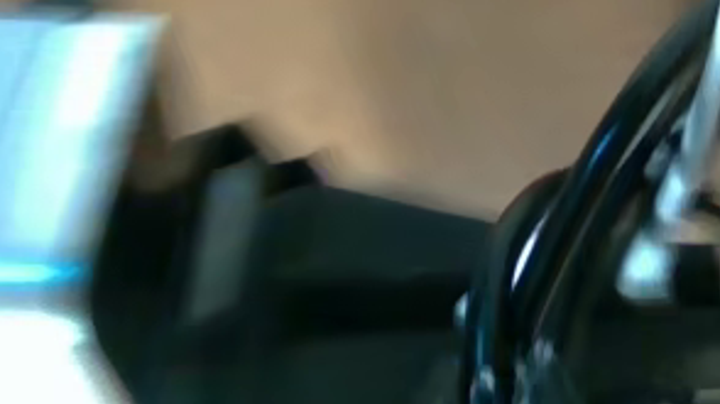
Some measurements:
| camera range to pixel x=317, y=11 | 52.9 centimetres |
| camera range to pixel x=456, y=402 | 8.6 centimetres |
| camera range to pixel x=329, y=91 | 53.7 centimetres |
